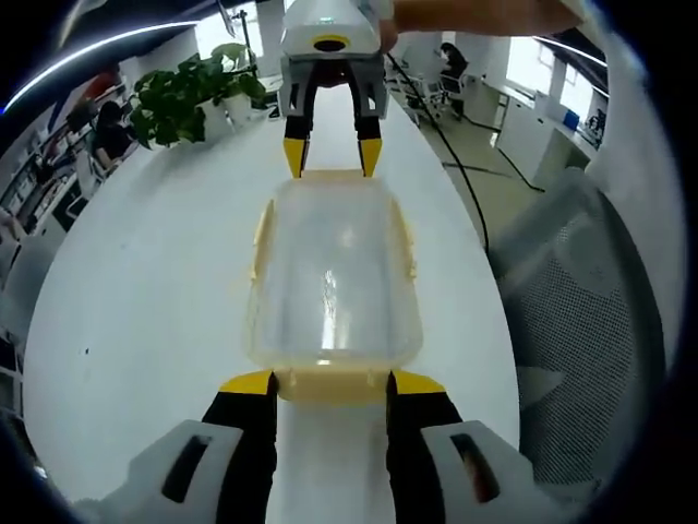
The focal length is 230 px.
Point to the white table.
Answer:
[142,284]

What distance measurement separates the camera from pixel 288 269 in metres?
0.21

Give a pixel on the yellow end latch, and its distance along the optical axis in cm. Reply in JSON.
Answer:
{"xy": [333, 377], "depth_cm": 10.6}

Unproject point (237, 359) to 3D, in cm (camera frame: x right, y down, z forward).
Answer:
(-10.2, 9.3, 19.5)

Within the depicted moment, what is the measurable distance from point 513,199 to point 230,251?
219.1cm

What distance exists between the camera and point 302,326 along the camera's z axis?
0.590 ft

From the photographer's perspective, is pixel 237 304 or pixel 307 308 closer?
pixel 307 308

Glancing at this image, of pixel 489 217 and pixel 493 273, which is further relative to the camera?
pixel 489 217

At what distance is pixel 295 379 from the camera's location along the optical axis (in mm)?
105

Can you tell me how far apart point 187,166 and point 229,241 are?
350 millimetres

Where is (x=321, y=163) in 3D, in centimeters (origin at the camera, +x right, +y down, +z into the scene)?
(-3.7, -17.8, 37.8)

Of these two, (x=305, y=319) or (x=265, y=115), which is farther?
(x=265, y=115)

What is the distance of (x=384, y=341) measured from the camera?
0.17 meters

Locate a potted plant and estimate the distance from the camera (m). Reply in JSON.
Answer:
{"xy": [185, 104], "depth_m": 0.342}

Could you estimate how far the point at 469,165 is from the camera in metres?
1.85

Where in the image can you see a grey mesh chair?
(578, 284)

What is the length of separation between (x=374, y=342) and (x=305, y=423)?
0.09 metres

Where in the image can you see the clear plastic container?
[333, 273]

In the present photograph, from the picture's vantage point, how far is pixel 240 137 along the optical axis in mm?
495

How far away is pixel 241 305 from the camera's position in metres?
0.23

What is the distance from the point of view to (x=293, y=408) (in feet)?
0.56

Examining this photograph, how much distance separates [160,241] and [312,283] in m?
0.30
